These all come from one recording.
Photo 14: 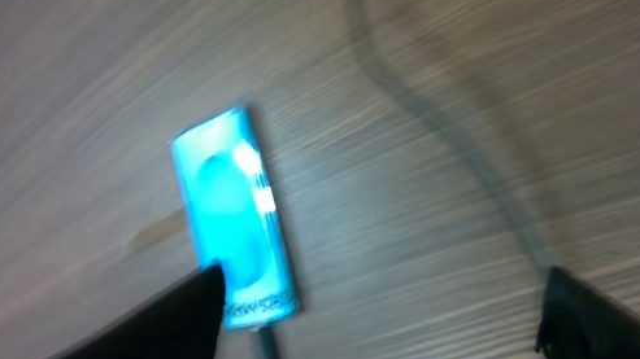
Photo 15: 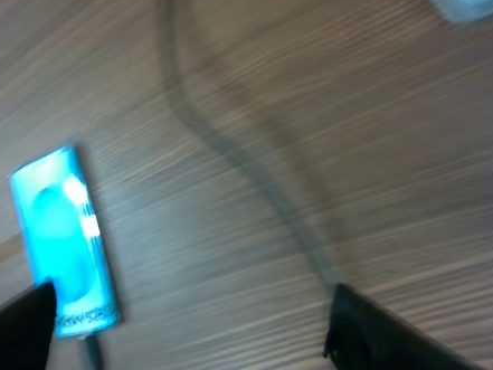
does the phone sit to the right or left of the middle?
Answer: Left.
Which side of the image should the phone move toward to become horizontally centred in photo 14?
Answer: Right.
